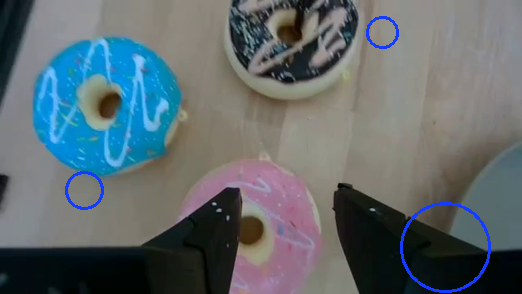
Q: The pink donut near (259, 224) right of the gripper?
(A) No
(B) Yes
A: (A)
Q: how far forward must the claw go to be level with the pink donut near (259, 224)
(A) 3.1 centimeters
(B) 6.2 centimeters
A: (A)
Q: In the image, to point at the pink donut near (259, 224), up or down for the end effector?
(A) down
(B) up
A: (A)
